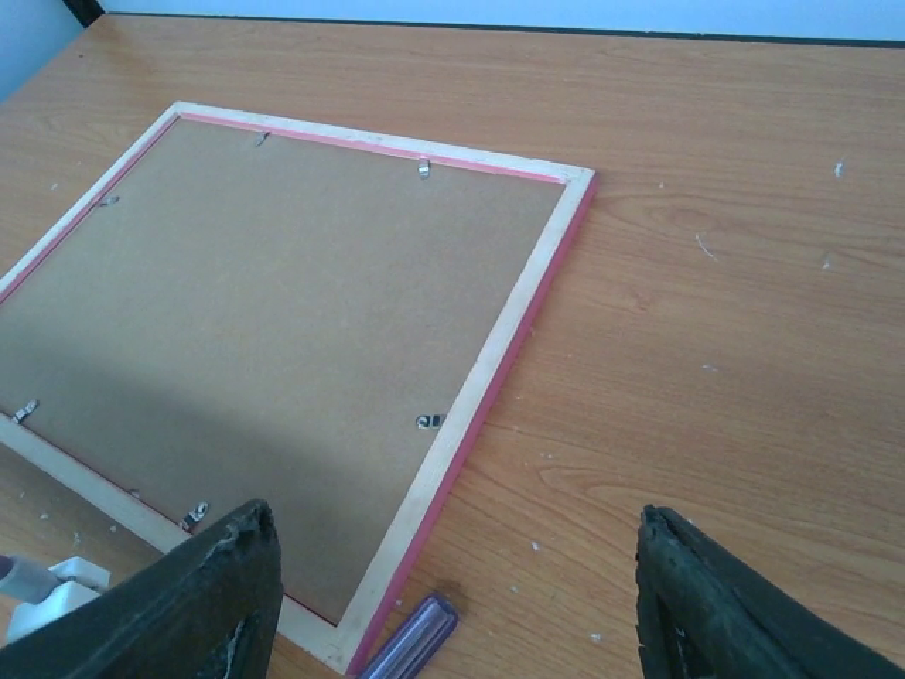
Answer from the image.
Operator: For the brown backing board @ column 243, row 331 to come late in a sideways sweep across the picture, which side should the sweep start on, right or left?
Robot: right
Operator: Looking at a transparency of this image from the side where it reads correctly, is the brown backing board @ column 243, row 331 to the left or right?
Robot: left
